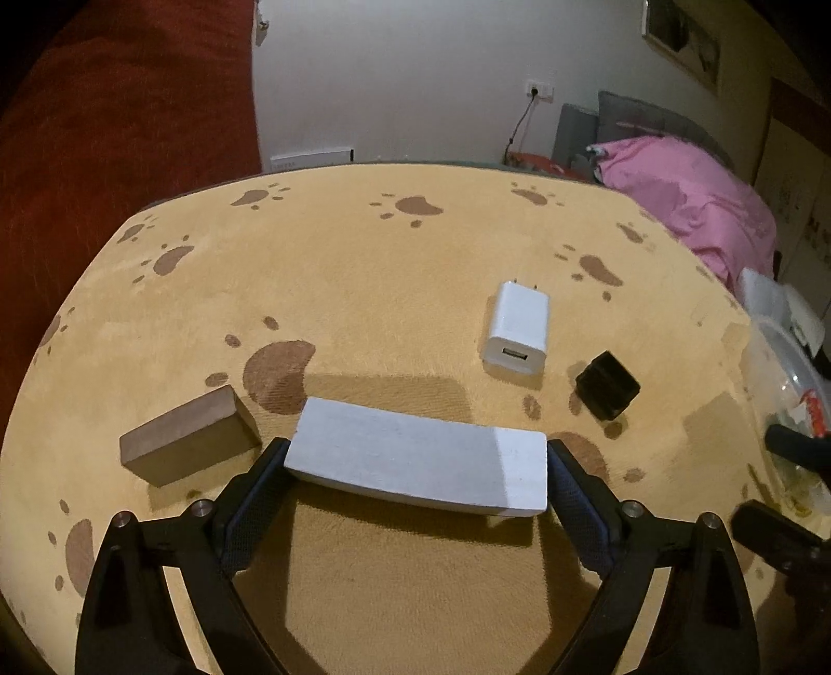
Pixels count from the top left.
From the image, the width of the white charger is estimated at 29 mm.
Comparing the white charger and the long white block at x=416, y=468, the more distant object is the white charger.
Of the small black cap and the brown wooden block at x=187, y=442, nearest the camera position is the brown wooden block.
